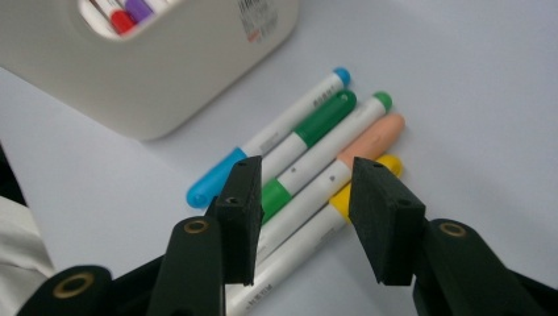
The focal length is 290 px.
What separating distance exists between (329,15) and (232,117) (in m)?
0.12

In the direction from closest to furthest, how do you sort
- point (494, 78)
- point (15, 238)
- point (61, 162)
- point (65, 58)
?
1. point (65, 58)
2. point (494, 78)
3. point (61, 162)
4. point (15, 238)

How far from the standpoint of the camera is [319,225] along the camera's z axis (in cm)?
16.0

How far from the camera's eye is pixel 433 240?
6.4 cm

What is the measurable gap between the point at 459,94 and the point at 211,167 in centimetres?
17.4

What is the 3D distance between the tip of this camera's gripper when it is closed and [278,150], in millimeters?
70

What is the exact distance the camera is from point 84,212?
20.5cm

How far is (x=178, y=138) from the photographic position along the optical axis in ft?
0.70

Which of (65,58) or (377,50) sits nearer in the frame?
(65,58)

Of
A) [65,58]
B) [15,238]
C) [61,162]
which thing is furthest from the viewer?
[15,238]

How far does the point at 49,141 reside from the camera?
23.4cm

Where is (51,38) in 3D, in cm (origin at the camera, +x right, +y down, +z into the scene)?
(-9.2, -4.9, 11.6)

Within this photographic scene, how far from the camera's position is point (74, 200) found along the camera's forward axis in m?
0.21

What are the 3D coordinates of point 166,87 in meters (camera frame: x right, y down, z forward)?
(-0.068, -0.043, 0.172)

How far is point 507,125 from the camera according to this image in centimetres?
17.5

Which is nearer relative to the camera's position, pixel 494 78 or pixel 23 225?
pixel 494 78

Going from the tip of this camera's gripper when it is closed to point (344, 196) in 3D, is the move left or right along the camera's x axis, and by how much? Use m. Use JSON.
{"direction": "right", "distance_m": 0.028}

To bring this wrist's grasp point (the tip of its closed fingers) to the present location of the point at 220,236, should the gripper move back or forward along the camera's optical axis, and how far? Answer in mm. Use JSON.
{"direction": "back", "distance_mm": 46}

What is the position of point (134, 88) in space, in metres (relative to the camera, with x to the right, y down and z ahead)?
(-0.080, -0.039, 0.159)

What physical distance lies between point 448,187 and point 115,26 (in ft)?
0.92

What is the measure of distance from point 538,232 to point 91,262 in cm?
26.8

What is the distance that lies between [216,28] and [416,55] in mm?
140

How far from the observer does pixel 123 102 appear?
162 mm

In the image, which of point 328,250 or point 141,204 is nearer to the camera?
point 328,250

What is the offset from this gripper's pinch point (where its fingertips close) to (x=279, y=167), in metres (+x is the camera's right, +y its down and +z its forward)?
(-0.008, -0.001, 0.065)

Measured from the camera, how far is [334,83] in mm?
191

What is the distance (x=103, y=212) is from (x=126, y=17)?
0.16 meters
